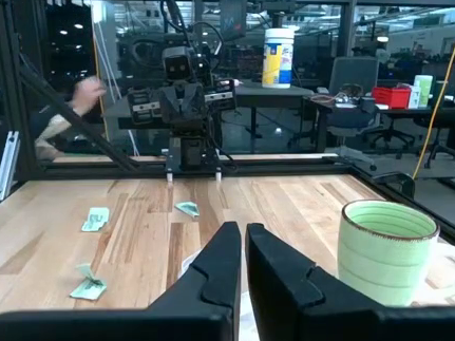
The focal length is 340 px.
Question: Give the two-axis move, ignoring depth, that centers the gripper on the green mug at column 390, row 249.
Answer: 146 millimetres to the right / 111 millimetres down

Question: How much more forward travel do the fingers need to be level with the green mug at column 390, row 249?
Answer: 167 millimetres

